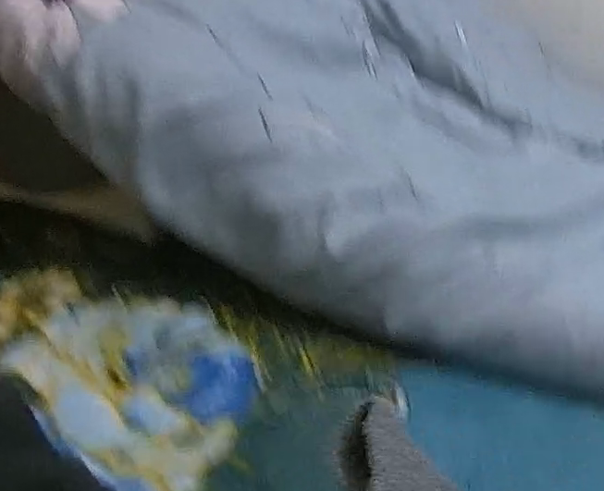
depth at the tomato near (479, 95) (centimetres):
Tomato not found.
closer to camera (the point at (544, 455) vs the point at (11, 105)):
point at (544, 455)
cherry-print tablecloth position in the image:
Cherry-print tablecloth not found.
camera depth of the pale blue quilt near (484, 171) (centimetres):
45
